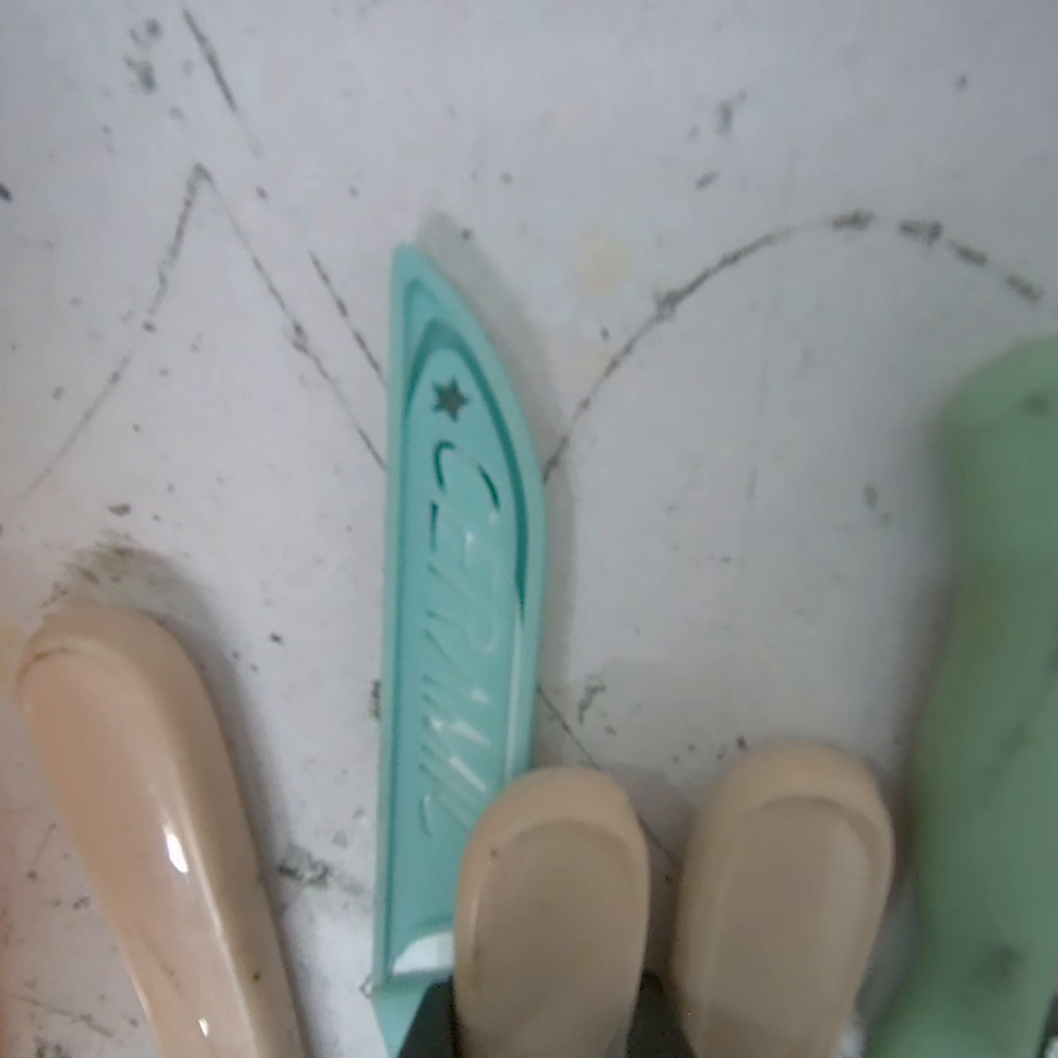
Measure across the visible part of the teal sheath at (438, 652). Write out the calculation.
Actual size: about 1.9 cm
Edges: (383, 651), (538, 656)
Size in the image = sqrt((538 - 383)^2 + (656 - 651)^2) = 155 px
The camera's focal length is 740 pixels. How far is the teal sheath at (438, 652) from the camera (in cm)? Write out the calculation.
Depth = focal length * actual size / size in the image = 740 * 1.9 / 155 = 9.1 cm
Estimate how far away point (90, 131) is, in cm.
8.6
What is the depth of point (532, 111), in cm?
7.9
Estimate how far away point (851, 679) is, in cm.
8.9
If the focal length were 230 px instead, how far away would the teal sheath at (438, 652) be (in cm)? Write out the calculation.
Depth = focal length * actual size / size in the image = 230 * 1.9 / 155 = 2.8 cm
